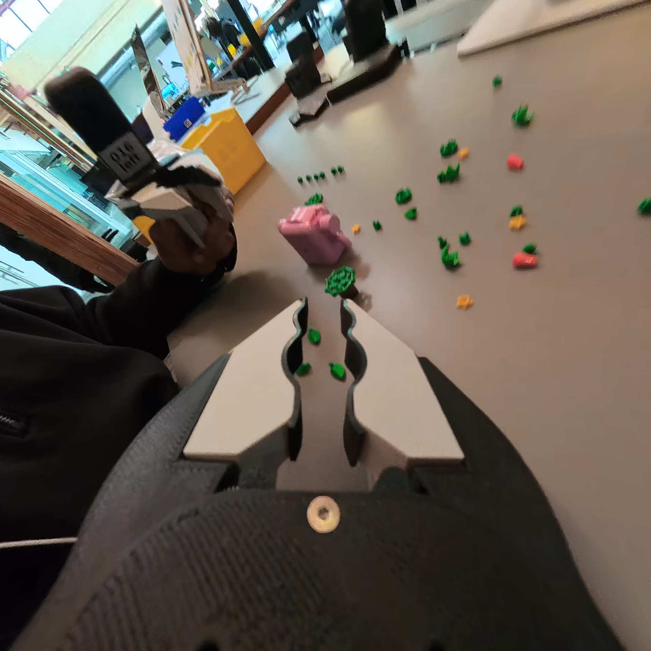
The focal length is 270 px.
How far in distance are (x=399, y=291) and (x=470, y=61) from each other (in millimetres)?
332

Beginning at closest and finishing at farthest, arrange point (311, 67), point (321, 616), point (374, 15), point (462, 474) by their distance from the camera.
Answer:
1. point (321, 616)
2. point (462, 474)
3. point (374, 15)
4. point (311, 67)

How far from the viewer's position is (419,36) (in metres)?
0.457

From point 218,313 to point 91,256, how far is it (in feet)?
5.834

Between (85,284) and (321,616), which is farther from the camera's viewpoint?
(85,284)

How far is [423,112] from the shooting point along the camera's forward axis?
12.95 inches

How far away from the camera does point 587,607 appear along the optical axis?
1.69 inches

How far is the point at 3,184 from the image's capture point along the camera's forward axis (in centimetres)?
129.3

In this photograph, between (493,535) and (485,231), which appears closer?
(493,535)

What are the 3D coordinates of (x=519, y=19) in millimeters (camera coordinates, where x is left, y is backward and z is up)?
(-220, -310, 347)

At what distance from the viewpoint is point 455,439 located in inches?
2.65

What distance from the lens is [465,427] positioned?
7.0 centimetres

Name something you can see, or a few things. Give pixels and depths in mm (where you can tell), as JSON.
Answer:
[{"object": "brown stem", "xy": [350, 292]}, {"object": "pink Lego block", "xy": [313, 234], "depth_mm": 246}, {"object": "yellow bin", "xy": [229, 151], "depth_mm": 520}]

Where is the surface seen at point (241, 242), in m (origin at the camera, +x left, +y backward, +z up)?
(0.132, -0.430, 0.130)

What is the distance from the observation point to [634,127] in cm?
17.7

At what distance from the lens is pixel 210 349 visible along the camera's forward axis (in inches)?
12.62

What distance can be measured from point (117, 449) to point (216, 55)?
17.052 ft

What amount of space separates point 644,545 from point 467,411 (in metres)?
0.097
